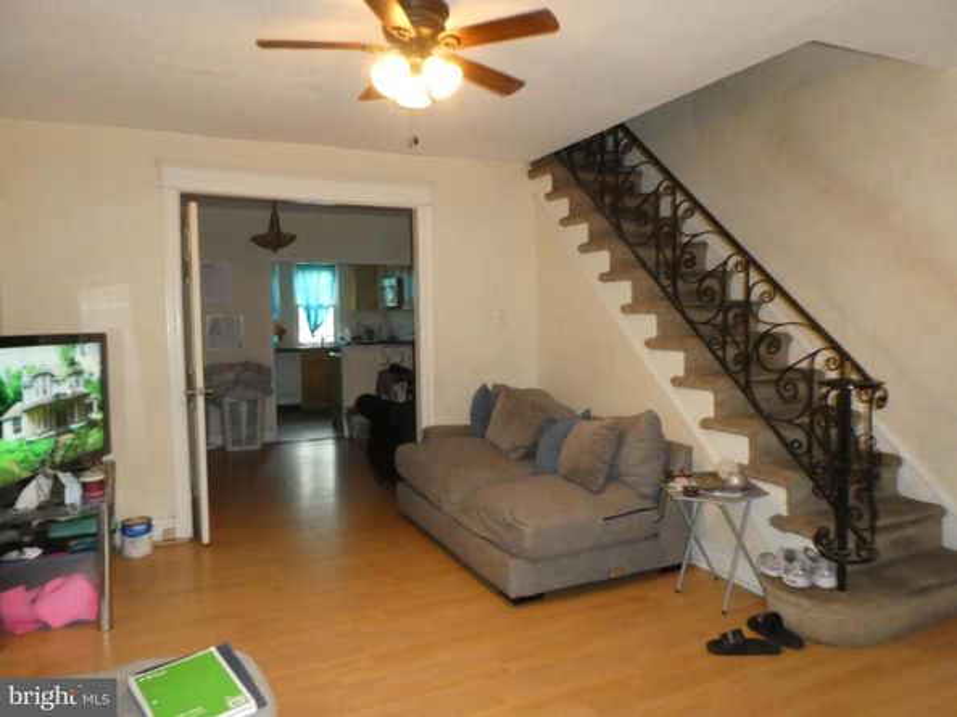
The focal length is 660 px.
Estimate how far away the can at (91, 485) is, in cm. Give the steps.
Edge pixels: (92, 469), (92, 502)
Actual span ~ 15.0 cm
Span in pixels = 502 - 469 = 33 px
Distance = focal length * actual span / span in pixels = 660 * 15.0 / 33 = 300.0 cm
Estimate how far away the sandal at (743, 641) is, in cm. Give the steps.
Edge pixels: (705, 645), (779, 645)
Actual span ~ 29.6 cm
Span in pixels = 779 - 705 = 74 px
Distance = focal length * actual span / span in pixels = 660 * 29.6 / 74 = 264.0 cm
